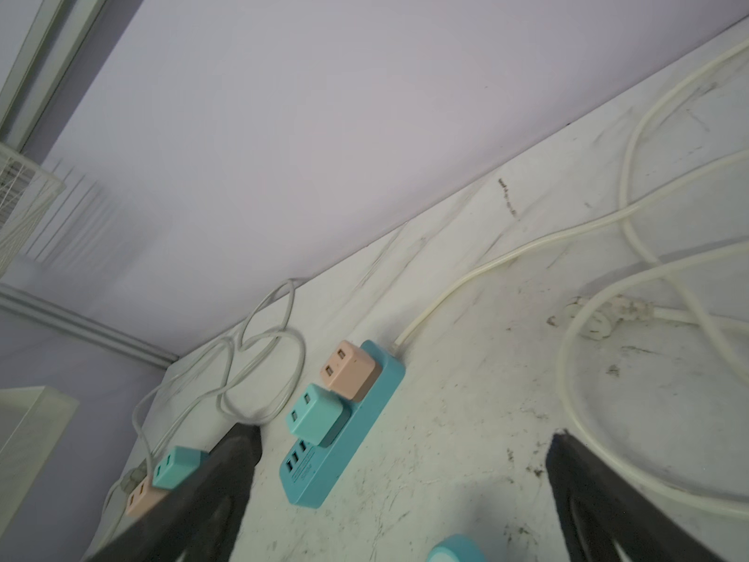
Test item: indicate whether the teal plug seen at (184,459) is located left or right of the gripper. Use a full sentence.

Relative to my fingers, the teal plug seen at (184,459) is on my left.

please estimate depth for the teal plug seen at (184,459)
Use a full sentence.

The teal plug seen at (184,459) has a depth from the camera of 387 mm.

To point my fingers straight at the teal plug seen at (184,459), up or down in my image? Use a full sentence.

In my own camera frame, to point at the teal plug seen at (184,459) I have to go down.

